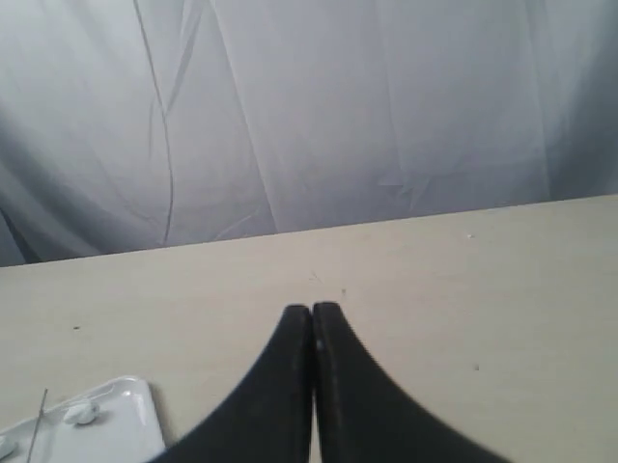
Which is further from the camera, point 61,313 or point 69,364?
point 61,313

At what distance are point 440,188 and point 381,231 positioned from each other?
7.59 inches

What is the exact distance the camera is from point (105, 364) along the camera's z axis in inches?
20.81

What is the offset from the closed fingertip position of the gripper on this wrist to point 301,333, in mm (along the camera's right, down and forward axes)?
(-3, -9, -22)

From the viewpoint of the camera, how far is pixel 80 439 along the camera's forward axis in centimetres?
42.7

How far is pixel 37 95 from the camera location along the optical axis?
2.953ft

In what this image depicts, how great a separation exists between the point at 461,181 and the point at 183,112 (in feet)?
1.65

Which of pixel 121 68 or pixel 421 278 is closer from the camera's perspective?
pixel 421 278

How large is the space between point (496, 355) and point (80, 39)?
814 millimetres

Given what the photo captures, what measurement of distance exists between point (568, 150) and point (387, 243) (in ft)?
1.13

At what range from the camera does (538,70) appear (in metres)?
0.71

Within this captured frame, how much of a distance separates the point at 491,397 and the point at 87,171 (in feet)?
2.79

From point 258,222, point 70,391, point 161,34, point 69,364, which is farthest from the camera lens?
point 258,222

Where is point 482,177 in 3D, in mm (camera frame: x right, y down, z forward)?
(294, -58, 806)

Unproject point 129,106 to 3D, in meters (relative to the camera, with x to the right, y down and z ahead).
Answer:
(-0.324, -0.191, 0.871)

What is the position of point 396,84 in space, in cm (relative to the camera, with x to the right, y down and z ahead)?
(14.2, -20.4, 76.4)

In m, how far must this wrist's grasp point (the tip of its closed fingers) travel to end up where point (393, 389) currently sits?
0.04

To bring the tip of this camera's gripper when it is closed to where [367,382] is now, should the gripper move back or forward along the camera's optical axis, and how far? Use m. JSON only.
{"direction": "back", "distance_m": 0.040}

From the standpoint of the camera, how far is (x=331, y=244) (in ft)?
2.27

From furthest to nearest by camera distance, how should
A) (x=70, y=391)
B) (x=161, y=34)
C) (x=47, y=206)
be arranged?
(x=47, y=206) > (x=161, y=34) > (x=70, y=391)

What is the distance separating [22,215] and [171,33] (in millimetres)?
555

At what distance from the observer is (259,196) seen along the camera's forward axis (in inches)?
35.65

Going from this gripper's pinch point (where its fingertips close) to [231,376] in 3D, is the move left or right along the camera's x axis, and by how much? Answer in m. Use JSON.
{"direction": "left", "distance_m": 0.076}

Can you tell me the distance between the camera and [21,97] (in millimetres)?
909

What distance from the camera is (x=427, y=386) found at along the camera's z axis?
1.337 feet

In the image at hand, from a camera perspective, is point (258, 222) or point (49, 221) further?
point (49, 221)

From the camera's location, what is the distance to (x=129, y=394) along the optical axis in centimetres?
46.8
